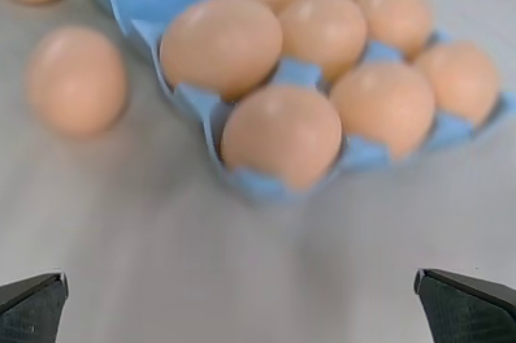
The corner egg at (384, 99) has a width of 4.0 cm.
The z-distance from the camera to the corner egg at (384, 99) is 19.6 cm.
